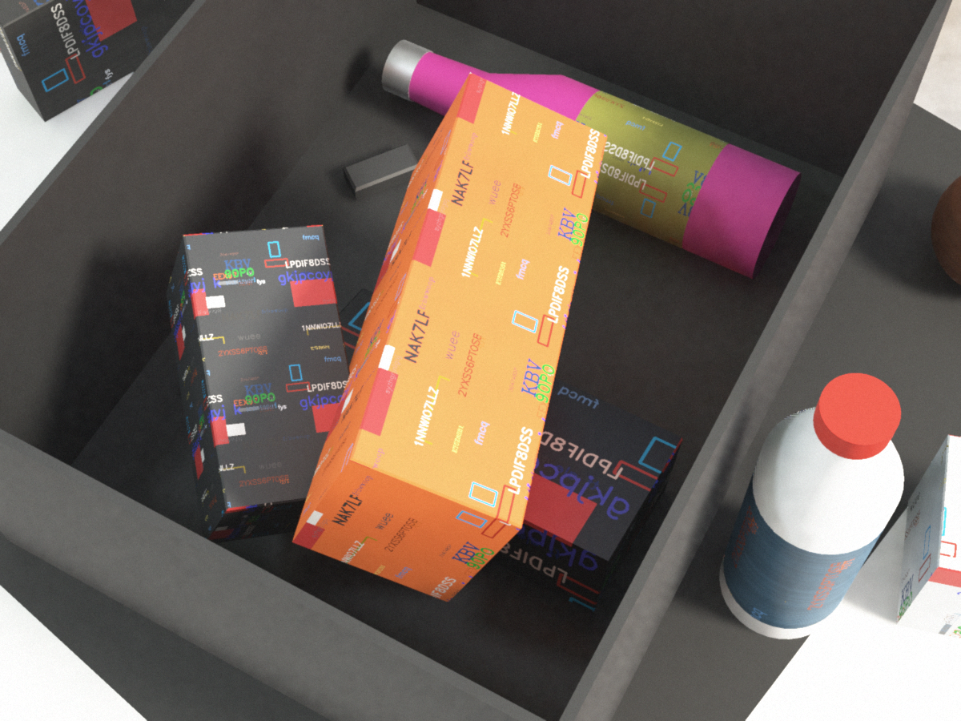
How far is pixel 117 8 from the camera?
32.10 inches

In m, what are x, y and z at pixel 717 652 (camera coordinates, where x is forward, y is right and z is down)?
(0.683, 0.112, 0.137)

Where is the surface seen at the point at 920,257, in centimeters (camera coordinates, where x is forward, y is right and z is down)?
(78.8, 23.8, -5.6)

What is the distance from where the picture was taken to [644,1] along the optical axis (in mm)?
777

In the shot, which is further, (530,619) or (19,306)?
(530,619)

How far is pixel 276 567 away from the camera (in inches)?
27.73

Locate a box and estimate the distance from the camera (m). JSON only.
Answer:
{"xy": [255, 372], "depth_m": 0.605}

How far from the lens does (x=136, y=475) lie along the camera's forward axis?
0.729 metres

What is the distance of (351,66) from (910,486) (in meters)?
0.385

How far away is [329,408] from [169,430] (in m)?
0.164

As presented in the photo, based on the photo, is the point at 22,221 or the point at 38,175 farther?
the point at 38,175

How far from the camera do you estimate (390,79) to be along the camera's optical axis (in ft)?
2.640

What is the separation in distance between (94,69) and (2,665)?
0.346 m

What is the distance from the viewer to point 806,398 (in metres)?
0.748

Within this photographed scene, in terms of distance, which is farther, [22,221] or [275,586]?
[22,221]

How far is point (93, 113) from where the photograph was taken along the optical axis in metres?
0.846

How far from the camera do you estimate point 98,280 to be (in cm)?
68.0
